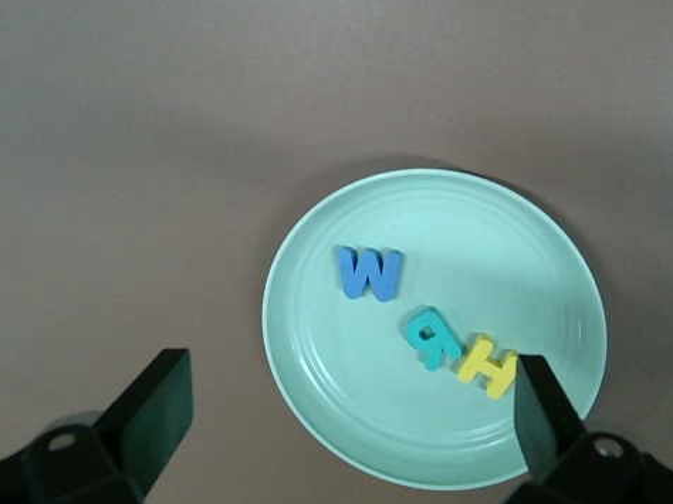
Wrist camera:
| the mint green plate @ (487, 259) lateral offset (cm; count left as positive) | -6.8 |
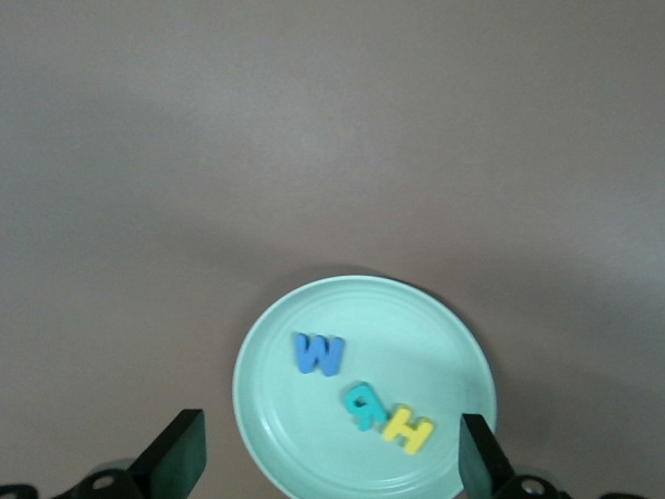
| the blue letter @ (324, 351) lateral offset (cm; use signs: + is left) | 1.9 |
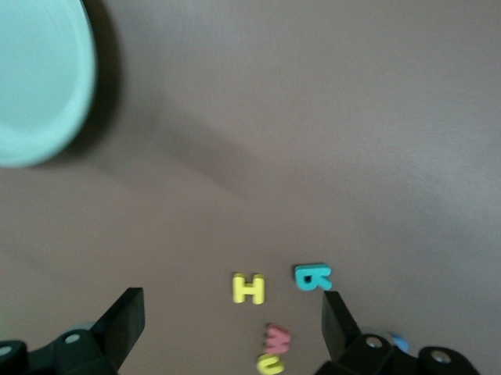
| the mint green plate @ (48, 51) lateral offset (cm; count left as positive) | 16.8 |
